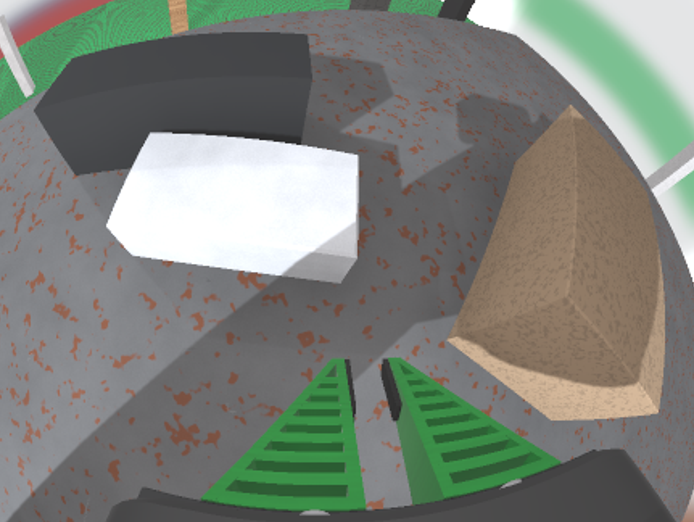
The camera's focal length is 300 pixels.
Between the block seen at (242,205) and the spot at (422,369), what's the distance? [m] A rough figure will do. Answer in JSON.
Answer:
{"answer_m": 0.12}
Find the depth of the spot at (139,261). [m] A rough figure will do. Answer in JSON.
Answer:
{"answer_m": 0.13}
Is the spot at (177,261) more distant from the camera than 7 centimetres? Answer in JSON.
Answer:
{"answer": true}
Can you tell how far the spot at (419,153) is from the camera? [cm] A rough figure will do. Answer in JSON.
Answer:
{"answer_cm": 20}
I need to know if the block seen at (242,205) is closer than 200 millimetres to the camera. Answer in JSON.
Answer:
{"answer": true}
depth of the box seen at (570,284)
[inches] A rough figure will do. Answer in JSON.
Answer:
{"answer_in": 3}
